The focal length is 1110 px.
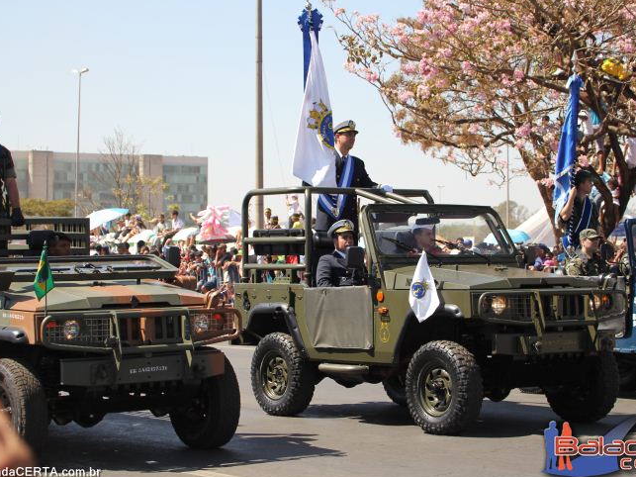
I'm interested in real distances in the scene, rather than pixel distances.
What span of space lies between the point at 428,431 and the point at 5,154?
468 cm

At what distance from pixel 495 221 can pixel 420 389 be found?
2.44 metres

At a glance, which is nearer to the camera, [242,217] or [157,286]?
[157,286]

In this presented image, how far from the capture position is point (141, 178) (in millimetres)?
65885

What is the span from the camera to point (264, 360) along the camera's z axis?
35.2 feet

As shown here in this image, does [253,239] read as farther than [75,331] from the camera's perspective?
Yes

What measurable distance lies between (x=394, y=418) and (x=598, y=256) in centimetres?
301

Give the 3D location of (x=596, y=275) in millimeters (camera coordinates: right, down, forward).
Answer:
(2889, 384, 11459)

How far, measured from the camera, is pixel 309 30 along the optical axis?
1233 cm

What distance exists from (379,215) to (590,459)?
317 centimetres

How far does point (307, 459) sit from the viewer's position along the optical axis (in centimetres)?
810

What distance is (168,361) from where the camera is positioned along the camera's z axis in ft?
25.7

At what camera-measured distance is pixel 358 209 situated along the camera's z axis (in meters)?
11.1

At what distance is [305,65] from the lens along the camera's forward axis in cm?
1228

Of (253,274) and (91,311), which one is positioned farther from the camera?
(253,274)

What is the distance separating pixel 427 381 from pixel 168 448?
2.20 meters

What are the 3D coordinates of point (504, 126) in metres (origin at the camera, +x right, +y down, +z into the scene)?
(3.56, -2.14, 21.06)

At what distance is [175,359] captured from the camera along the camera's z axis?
786cm

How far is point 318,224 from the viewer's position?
432 inches

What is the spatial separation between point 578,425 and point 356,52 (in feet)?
41.7

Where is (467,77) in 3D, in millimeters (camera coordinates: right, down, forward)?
(2662, -2864, 19721)

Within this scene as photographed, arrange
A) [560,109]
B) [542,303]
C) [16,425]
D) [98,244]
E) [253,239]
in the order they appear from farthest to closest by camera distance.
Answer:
1. [98,244]
2. [560,109]
3. [253,239]
4. [542,303]
5. [16,425]

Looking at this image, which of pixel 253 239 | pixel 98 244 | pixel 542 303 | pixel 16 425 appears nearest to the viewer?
pixel 16 425
